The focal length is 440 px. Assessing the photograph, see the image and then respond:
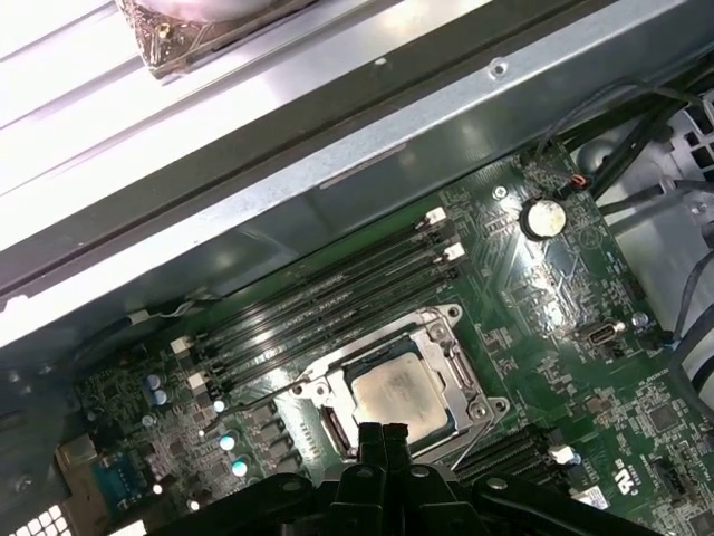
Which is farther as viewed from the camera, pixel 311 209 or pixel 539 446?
pixel 539 446

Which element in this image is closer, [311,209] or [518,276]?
[311,209]

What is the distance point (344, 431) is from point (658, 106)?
0.246 meters

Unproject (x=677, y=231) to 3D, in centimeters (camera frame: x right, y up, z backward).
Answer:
(18.4, 2.4, -25.0)

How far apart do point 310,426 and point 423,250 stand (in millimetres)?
112

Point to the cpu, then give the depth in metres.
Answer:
(396,395), 0.230 metres

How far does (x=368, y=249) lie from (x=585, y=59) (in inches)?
5.89

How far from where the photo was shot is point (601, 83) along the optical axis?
0.618 ft

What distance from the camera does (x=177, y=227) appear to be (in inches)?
3.72

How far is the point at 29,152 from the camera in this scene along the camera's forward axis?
0.906ft

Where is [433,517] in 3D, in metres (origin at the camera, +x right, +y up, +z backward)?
(0.016, -0.051, -0.091)

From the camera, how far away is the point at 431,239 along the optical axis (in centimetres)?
22.9

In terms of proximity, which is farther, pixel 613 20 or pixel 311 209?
pixel 311 209

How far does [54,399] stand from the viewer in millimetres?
195

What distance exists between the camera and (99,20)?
0.914 ft

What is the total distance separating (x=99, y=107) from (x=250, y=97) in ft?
0.316

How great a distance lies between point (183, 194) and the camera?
94 millimetres

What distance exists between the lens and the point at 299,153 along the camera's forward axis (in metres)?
0.094
